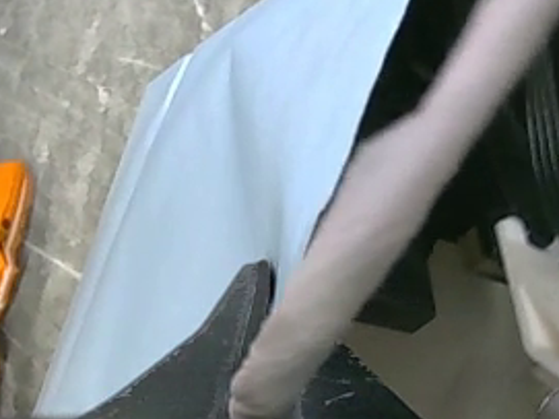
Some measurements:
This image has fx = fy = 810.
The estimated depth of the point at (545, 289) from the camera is sixteen centimetres.
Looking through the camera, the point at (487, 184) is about seventeen centimetres away.
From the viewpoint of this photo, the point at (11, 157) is forty-seven centimetres away.
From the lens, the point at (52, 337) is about forty-three centimetres away.
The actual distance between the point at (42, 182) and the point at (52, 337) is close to nine centimetres.
